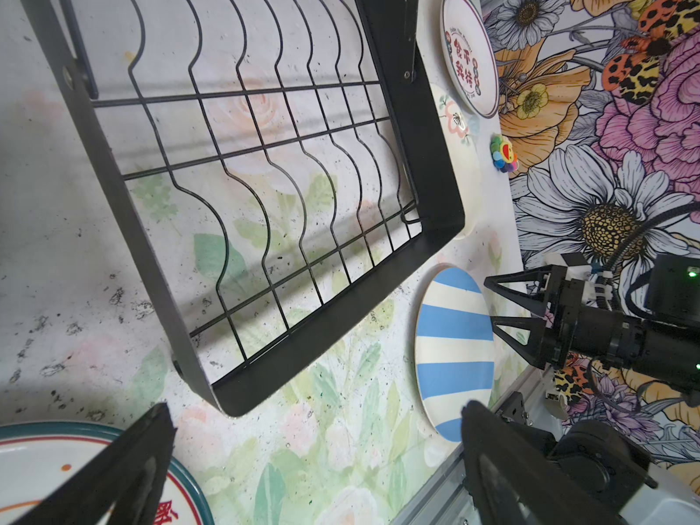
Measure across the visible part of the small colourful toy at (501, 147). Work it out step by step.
Physical size ≈ 6.8 cm
Edge pixels: (499, 134), (507, 171)
Size in pixels = sqrt((507 - 499)^2 + (171 - 134)^2) = 38 px
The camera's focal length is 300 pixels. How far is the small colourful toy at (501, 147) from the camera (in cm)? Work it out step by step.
Depth = focal length * physical size / size in pixels = 300 * 6.8 / 38 = 53.7 cm
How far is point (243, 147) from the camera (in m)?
0.224
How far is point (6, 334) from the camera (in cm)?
14.2
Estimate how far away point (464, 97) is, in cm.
46.0
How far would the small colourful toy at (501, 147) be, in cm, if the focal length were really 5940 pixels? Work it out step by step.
Depth = focal length * physical size / size in pixels = 5940 * 6.8 / 38 = 1062.9 cm
